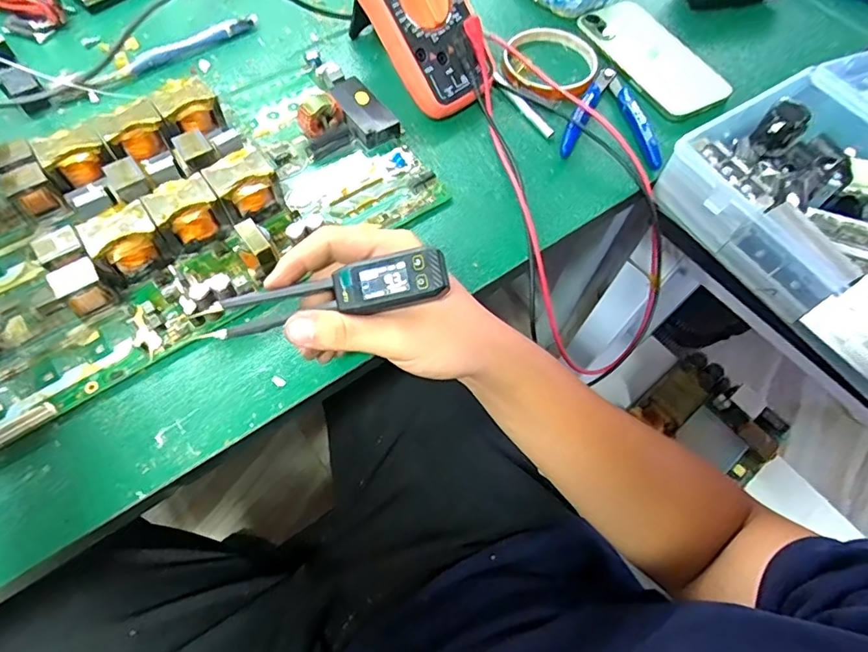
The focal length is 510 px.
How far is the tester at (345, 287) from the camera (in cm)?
27.2
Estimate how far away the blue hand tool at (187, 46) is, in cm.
45.0
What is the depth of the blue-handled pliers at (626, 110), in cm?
42.3
